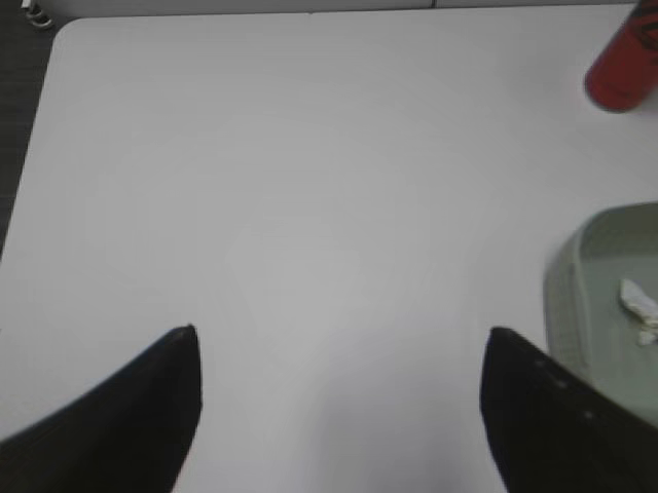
Input: Please tell me the depth of the spot at [82, 172] as seen from the camera.
a) 12in
b) 7in
c) 20in
Output: c
Input: depth check: the spot at [374, 28] vs the spot at [485, 456], which is farther
a) the spot at [485, 456]
b) the spot at [374, 28]
Output: b
Input: The spot at [342, 338] is how far from the camera?
a) 8in
b) 17in
c) 36in
Output: b
Input: Depth estimate for the spot at [81, 26], please.
a) 31in
b) 16in
c) 22in
d) 43in
Output: c
Input: Can you tell how far the spot at [608, 368] is from the camera?
a) 26in
b) 16in
c) 9in
Output: b
Input: Tell me the distance from the camera to the spot at [638, 236].
a) 4in
b) 8in
c) 30in
d) 16in
Output: d
Input: Length of the straight line joining the spot at [374, 28] and the spot at [485, 456]?
a) 26in
b) 16in
c) 42in
Output: b
